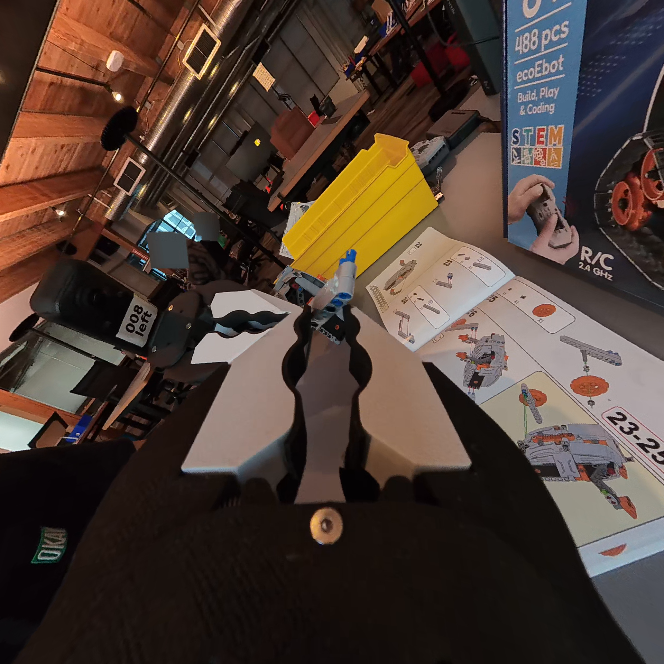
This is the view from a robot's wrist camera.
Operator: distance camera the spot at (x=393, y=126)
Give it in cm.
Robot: 371.8 centimetres.
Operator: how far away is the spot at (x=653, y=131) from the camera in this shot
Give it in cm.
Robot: 12.4 centimetres.
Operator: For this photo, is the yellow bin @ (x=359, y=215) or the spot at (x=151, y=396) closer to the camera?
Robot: The yellow bin @ (x=359, y=215).
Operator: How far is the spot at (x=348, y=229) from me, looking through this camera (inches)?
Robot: 16.6 inches.
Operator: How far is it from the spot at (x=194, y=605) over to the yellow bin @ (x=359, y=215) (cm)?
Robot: 43.1 centimetres.
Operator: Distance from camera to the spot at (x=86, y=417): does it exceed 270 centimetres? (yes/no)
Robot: Yes.
